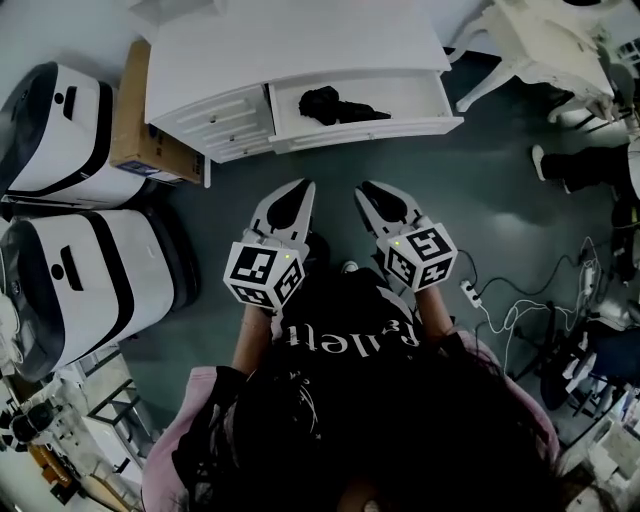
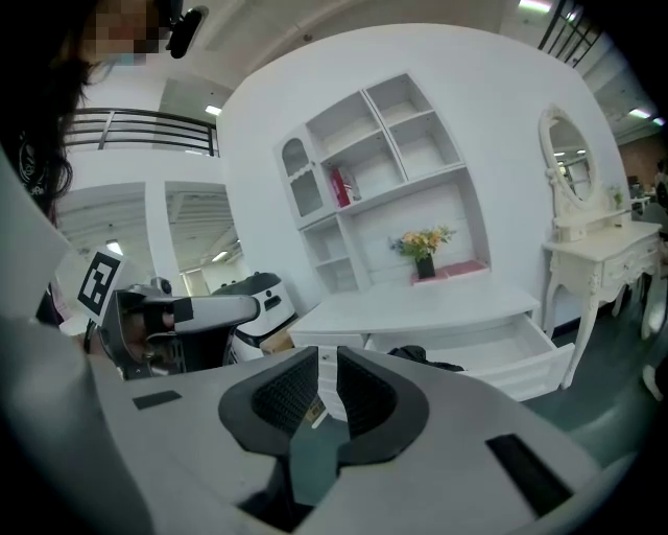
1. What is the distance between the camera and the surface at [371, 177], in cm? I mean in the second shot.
93.9 cm
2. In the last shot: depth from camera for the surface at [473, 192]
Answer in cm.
55.4 cm
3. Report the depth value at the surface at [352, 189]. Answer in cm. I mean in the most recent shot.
87.7 cm
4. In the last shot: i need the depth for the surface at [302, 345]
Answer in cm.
72.0 cm
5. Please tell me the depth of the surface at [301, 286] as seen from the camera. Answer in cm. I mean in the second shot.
143.5 cm
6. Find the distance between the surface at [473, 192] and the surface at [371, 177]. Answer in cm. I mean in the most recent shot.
61.0 cm
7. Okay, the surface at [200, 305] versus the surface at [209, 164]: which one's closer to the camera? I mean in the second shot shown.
the surface at [200, 305]
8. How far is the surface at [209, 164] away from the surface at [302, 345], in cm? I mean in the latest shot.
229.8 cm
